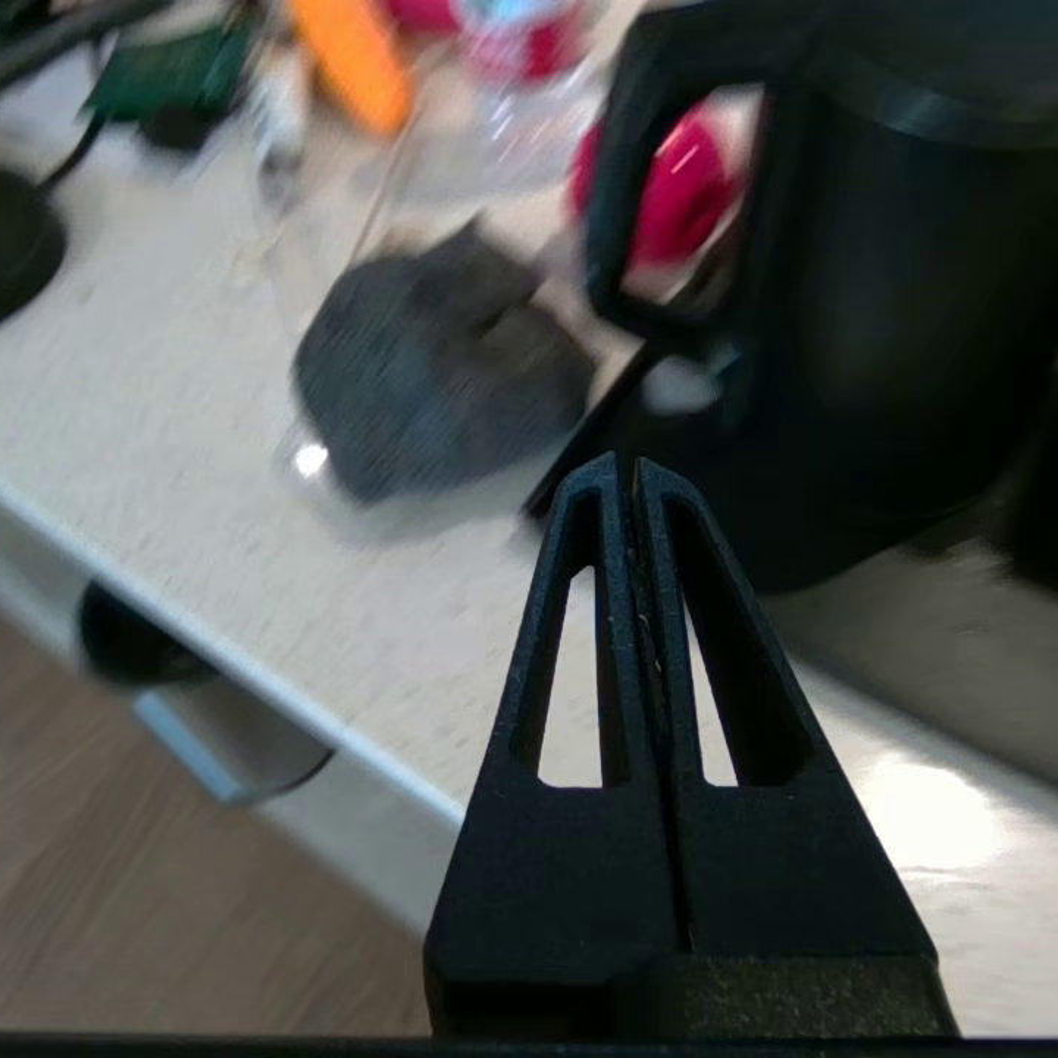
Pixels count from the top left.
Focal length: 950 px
Input: If this photo were rotated a quarter turn anticlockwise, which part would the matte black kettle end up in, top or bottom?
Output: top
Input: In a list sorted by increasing x-coordinate, would an object exactly at the image centre come after or before the matte black kettle?
Output: before
